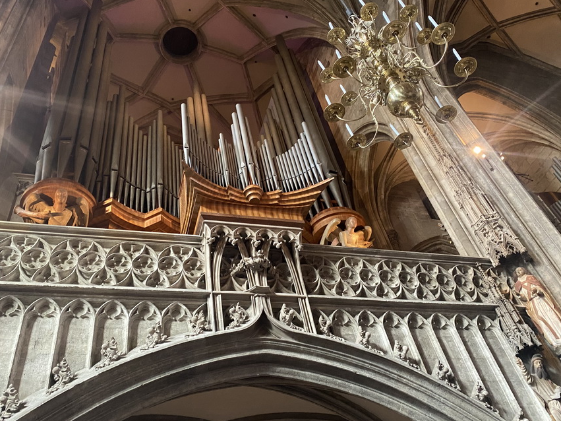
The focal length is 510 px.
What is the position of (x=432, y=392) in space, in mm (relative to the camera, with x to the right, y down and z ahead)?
(1249, 1498, 4282)

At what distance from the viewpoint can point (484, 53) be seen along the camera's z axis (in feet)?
37.0

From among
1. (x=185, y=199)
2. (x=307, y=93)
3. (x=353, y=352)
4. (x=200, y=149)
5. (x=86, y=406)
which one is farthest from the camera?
(x=307, y=93)

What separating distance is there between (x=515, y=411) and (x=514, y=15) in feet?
29.9

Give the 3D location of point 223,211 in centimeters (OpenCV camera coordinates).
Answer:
(-58, 1, 514)

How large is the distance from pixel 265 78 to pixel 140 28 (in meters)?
3.13

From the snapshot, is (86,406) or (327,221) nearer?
(86,406)

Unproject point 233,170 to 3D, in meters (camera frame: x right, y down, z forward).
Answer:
(-0.59, -0.50, 6.31)

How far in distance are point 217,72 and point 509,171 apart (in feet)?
25.8

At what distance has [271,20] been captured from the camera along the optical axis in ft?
37.0

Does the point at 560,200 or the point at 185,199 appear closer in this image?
the point at 185,199

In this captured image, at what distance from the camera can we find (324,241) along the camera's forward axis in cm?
689

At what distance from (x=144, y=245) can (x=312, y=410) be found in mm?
2669

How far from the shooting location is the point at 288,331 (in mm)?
4220

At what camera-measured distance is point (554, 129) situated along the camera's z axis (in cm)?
1045

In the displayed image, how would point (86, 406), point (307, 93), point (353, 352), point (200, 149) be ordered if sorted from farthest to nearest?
point (307, 93), point (200, 149), point (353, 352), point (86, 406)

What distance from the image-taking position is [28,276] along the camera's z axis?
13.0ft

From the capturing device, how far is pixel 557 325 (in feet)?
16.0

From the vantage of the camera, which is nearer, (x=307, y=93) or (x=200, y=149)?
(x=200, y=149)

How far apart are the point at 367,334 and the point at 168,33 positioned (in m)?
9.28

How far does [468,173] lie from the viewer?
6422mm

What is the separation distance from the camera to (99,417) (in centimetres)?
339

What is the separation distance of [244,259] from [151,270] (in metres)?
0.83
